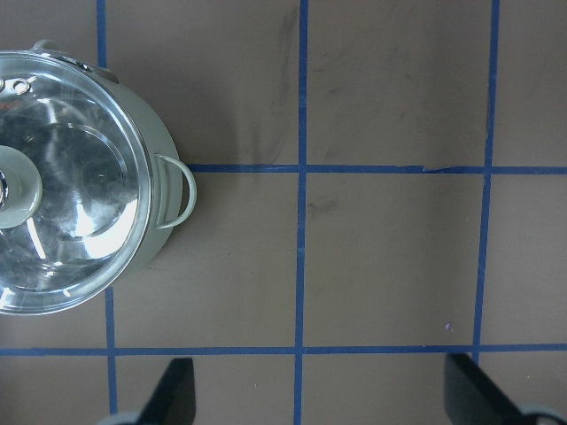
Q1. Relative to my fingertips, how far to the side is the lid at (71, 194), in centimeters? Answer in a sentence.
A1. Seen from the wrist camera, the lid at (71, 194) is offset from the fingertips by 22.0cm left.

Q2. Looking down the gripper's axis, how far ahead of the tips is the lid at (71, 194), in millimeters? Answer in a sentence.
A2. The lid at (71, 194) lies ahead of the gripper tips, along the gripper axis, by 242mm.

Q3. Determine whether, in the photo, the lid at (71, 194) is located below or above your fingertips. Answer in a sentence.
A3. The lid at (71, 194) appears above the fingertips in the photo.

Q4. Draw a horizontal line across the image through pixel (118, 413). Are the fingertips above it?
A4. Yes.

